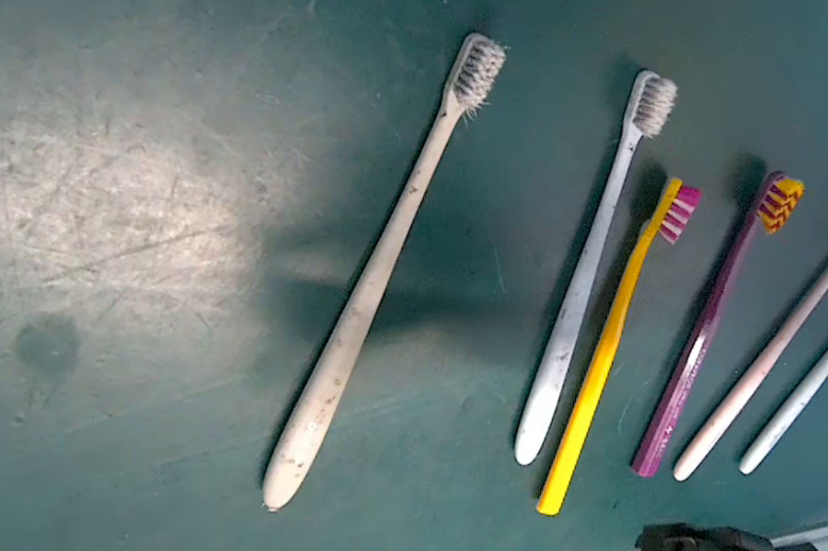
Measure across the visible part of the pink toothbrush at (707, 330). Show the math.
Physical size ≈ 17.7 cm
Edges: (635, 470), (788, 177)
Apparent size = sqrt((788 - 635)^2 + (470 - 177)^2) = 331 px
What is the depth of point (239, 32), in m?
0.20
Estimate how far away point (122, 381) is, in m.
0.23
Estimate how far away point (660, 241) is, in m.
0.33
